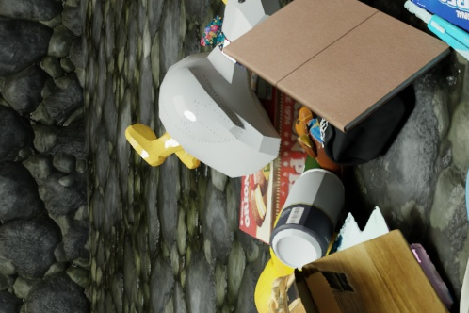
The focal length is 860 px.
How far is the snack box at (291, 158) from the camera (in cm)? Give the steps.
Edges: (286, 95), (262, 242)
Physical size ≈ 20.5 cm
Apparent size = √((286 - 262)² + (242 - 95)²) = 149 px
Depth = focal length × physical size / apparent size = 860 × 20.5 / 149 = 118.3 cm
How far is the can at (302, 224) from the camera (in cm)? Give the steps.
Edges: (330, 171), (289, 266)
Physical size ≈ 11.9 cm
Apparent size = √((330 - 289)² + (266 - 171)²) = 103 px
Depth = focal length × physical size / apparent size = 860 × 11.9 / 103 = 99.4 cm
